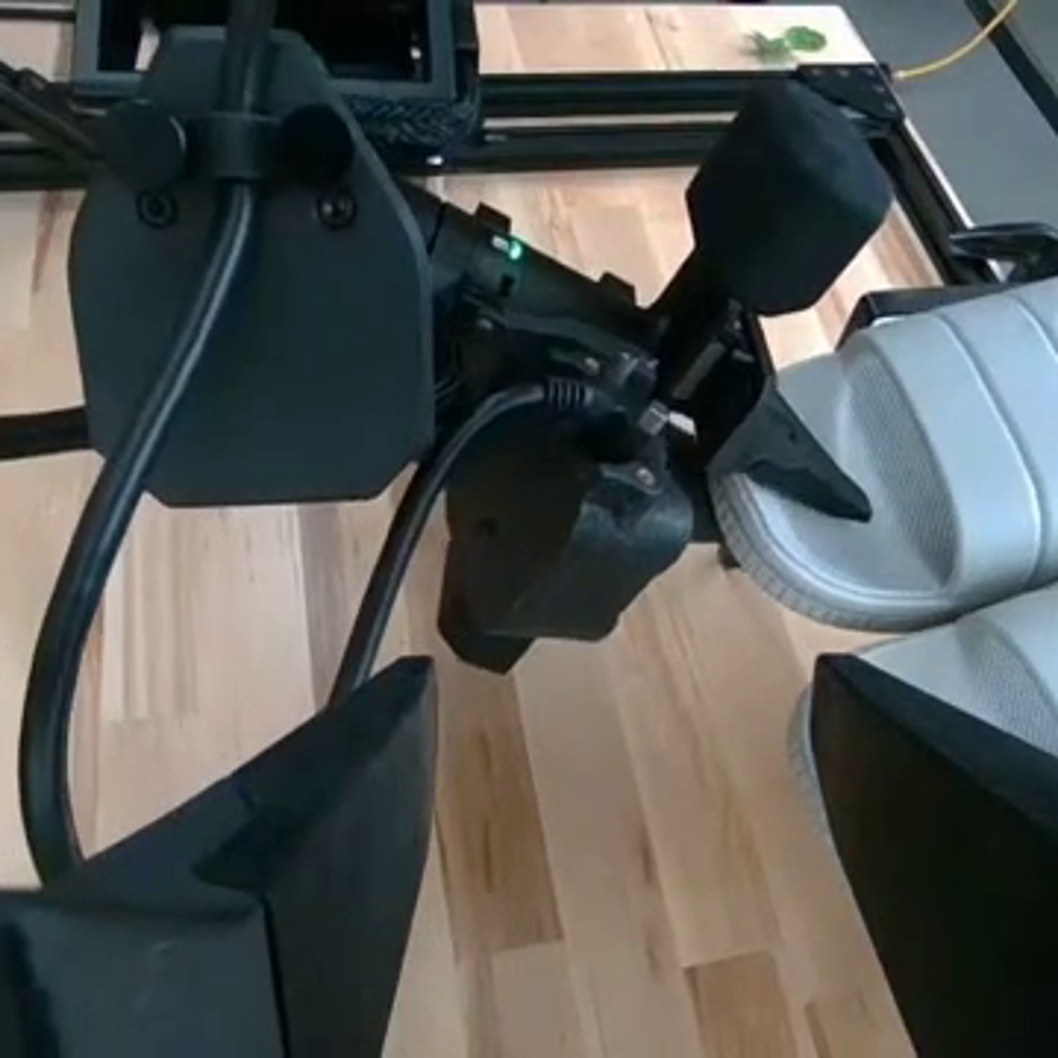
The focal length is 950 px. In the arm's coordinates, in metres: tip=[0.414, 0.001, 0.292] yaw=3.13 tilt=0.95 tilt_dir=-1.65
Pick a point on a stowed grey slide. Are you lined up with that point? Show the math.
Stowed grey slide: at (1047, 442)
Going straight down, the gripper lands at: (500, 1017)
Error right in the picture ≈ 0.138 m
Error up in the picture ≈ 0.122 m
Picture right, in the arm's axes = (cos(yaw), sin(yaw)) = (cos(3.13), sin(3.13)) = (-1.000, 0.012)
Picture up, in the arm's axes = (-sin(yaw), cos(yaw)) = (-0.012, -1.000)
Move = error right × picture right + error up × picture up = 0.138 × (-1.000, 0.012) + 0.122 × (-0.012, -1.000) = (-0.139, -0.120) m
New position = tip + move = (0.414, 0.001) + (-0.139, -0.120) = (0.275, -0.119) m
Distance to move = √((-0.139)² + (-0.120)²) = 0.184 m
Lined up (within 0.02 m)? 0.184 ≥ 0.02, so no
